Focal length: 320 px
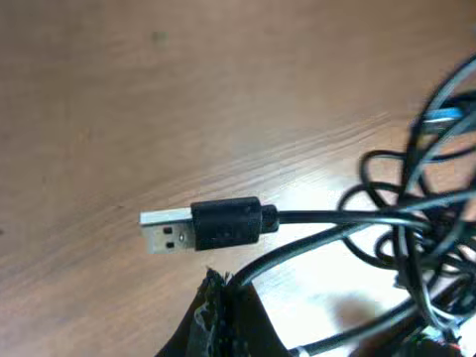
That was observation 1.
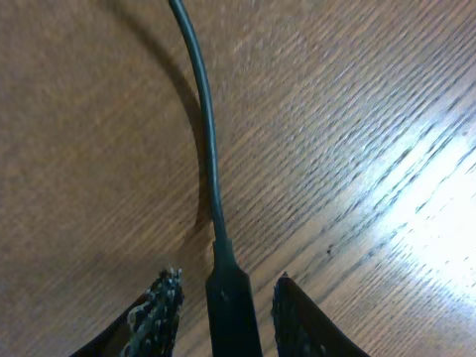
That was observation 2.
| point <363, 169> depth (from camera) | 0.123 metres |
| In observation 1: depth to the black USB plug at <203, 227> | 0.115 metres |
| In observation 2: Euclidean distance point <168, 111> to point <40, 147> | 0.043 metres |
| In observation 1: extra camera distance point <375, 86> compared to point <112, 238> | 0.162 metres |
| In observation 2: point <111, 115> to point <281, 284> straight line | 0.077 metres |
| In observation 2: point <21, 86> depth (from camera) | 0.103 metres |
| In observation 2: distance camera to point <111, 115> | 0.108 metres |
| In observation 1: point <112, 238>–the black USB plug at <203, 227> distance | 0.252 metres |
